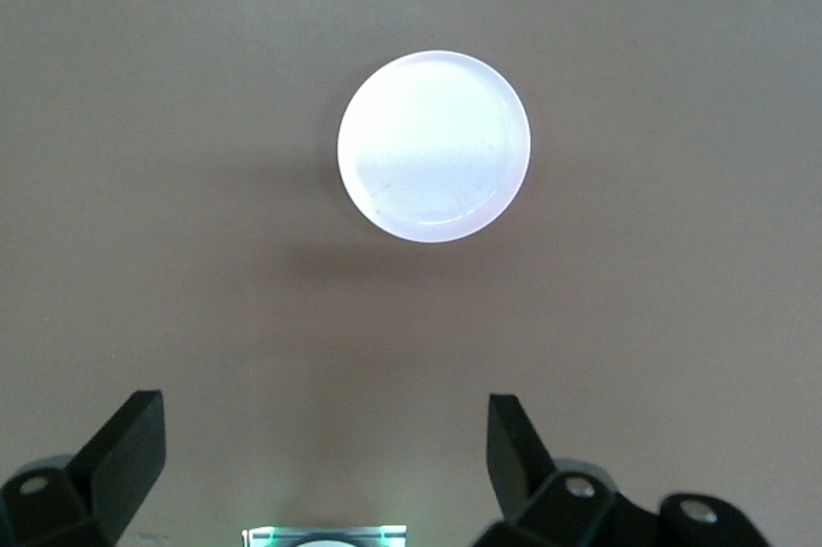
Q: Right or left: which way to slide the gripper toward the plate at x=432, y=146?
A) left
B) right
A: B
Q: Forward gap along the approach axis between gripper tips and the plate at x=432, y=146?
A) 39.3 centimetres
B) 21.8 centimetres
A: A
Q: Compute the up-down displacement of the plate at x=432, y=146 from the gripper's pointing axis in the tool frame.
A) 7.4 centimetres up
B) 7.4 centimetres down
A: A
